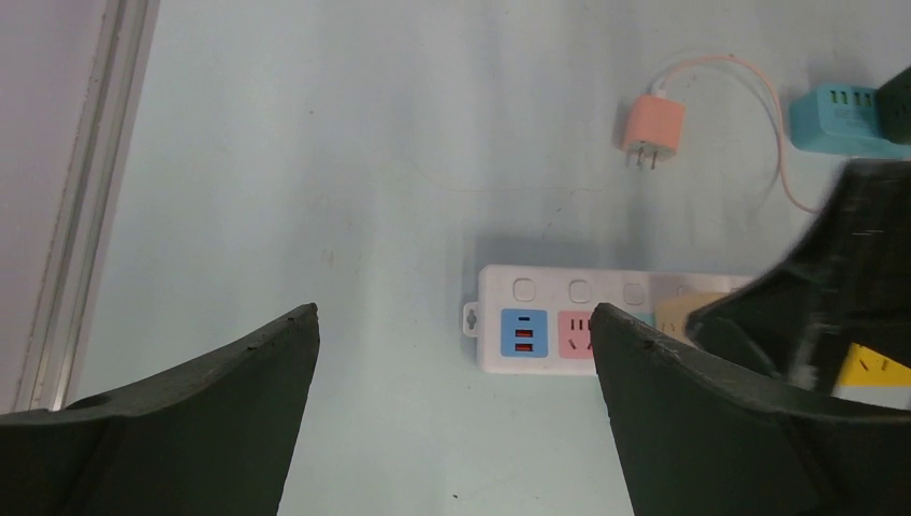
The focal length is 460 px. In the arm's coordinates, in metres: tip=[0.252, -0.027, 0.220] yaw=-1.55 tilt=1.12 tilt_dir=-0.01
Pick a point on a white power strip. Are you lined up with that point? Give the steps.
White power strip: pixel (530, 314)
Going straight down, the gripper lands at: (439, 350)
Gap right in the picture ≈ 0.065 m
Gap up in the picture ≈ 0.024 m
Picture right, in the arm's axes = (cos(yaw), sin(yaw)) = (cos(-1.55), sin(-1.55)) = (0.021, -1.000)
Picture up, in the arm's axes = (-sin(yaw), cos(yaw)) = (1.000, 0.021)
Move = gap right · picture right + gap up · picture up = 0.065 · (0.021, -1.000) + 0.024 · (1.000, 0.021) = (0.025, -0.064) m
Goal = tip + move = (0.252, -0.027) + (0.025, -0.064) = (0.277, -0.091) m
Distance to move = √(0.025² + (-0.064)²) = 0.069 m
Lined up (within 0.02 m)? 0.069 ≥ 0.02, so no
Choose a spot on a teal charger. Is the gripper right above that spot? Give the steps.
Teal charger: pixel (833, 113)
Going straight down, the gripper lands at: (439, 350)
Gap right in the picture ≈ 0.332 m
Gap up in the picture ≈ 0.196 m
Picture right, in the arm's axes = (cos(yaw), sin(yaw)) = (cos(-1.55), sin(-1.55)) = (0.021, -1.000)
Picture up, in the arm's axes = (-sin(yaw), cos(yaw)) = (1.000, 0.021)
Move = gap right · picture right + gap up · picture up = 0.332 · (0.021, -1.000) + 0.196 · (1.000, 0.021) = (0.203, -0.328) m
Goal = tip + move = (0.252, -0.027) + (0.203, -0.328) = (0.455, -0.355) m
Distance to move = √(0.203² + (-0.328)²) = 0.386 m
Lined up (within 0.02 m)? 0.386 ≥ 0.02, so no
